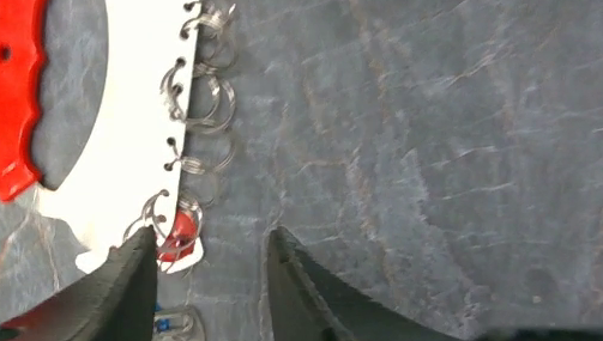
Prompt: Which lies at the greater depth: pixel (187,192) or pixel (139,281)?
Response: pixel (187,192)

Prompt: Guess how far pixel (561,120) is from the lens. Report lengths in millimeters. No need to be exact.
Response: ~210 mm

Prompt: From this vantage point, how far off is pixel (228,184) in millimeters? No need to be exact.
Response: ~203 mm

